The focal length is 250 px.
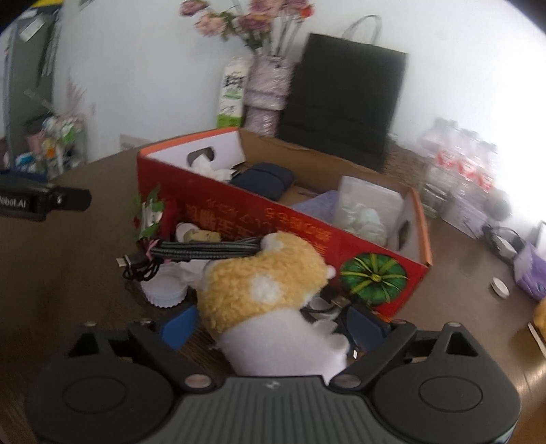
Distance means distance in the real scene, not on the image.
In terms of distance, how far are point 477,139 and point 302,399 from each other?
703 millimetres

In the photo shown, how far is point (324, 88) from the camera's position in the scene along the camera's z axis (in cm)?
50.9

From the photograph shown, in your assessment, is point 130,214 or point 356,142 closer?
point 130,214

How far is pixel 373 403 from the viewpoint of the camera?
47 mm

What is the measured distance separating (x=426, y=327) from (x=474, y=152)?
0.52m

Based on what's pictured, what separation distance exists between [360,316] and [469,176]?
60.6 centimetres

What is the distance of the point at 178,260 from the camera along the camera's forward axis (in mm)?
170

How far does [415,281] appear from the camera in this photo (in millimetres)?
189

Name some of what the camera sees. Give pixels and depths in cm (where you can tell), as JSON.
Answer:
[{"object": "red cardboard box", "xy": [273, 218], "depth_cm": 21.9}, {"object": "yellow-and-white plush toy", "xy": [262, 290], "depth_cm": 15.1}, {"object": "coiled black cable", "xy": [204, 248]}, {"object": "red-and-green decoration", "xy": [153, 211], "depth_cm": 23.3}]

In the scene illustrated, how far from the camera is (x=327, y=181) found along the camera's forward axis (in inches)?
16.09

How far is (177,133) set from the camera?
0.92m

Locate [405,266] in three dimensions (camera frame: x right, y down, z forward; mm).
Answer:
(107, 17, 186)

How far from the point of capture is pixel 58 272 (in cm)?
18.5

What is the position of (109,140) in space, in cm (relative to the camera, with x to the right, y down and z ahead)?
(-97.6, -62.7, 117.8)

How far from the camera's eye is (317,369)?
0.411 ft

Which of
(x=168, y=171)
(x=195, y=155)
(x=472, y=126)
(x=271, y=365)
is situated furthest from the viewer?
(x=472, y=126)

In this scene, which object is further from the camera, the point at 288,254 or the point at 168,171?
the point at 168,171

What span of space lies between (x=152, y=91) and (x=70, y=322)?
1111mm
